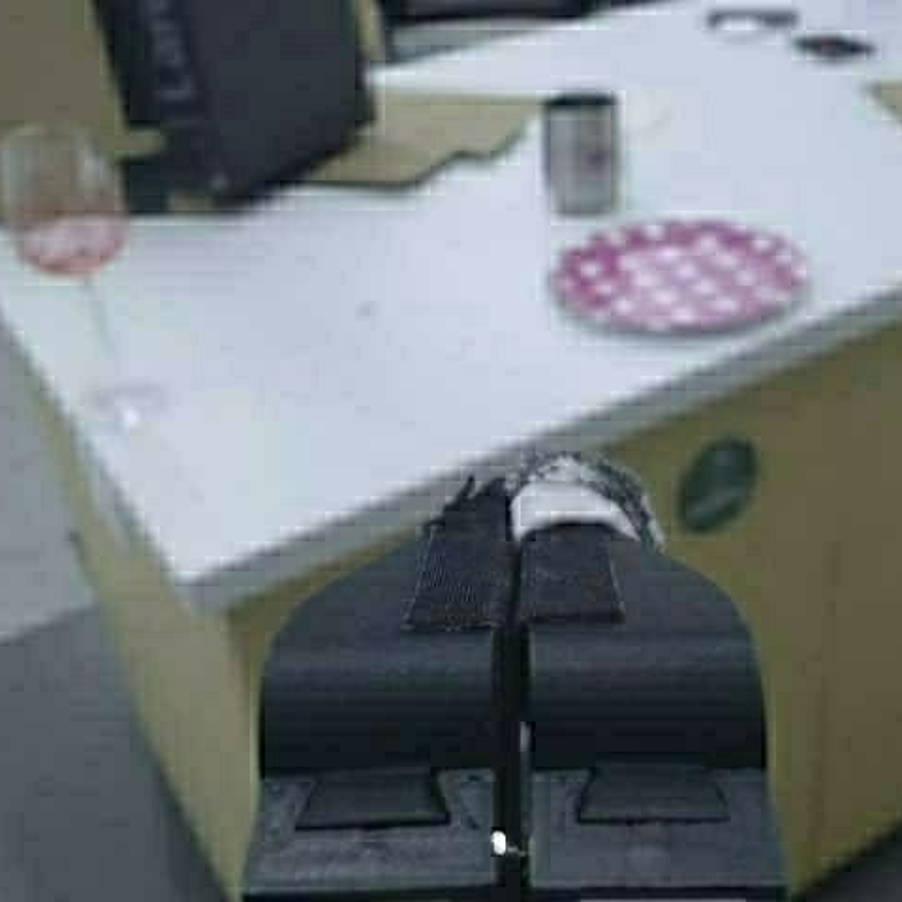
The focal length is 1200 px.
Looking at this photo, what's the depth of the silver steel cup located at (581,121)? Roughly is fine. about 113 cm
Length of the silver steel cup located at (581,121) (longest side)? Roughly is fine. about 12 cm
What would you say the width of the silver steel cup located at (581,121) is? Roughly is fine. about 7 cm
